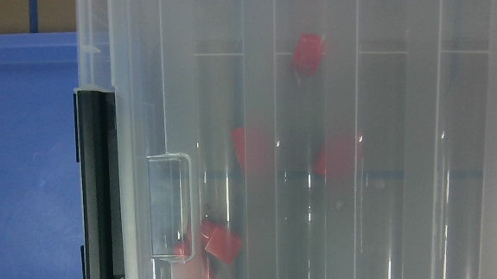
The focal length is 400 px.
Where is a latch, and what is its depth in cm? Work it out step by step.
Location: (100, 201)
Endpoints: (82, 204), (119, 201)
Span in the image = sqrt((119 - 82)^2 + (204 - 201)^2) = 37 px
Physical span: about 2.7 cm
Distance = focal length * physical span / span in the image = 400 * 2.7 / 37 = 29.2 cm
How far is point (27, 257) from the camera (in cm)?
48.8
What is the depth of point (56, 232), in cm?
48.3
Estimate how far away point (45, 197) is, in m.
0.48
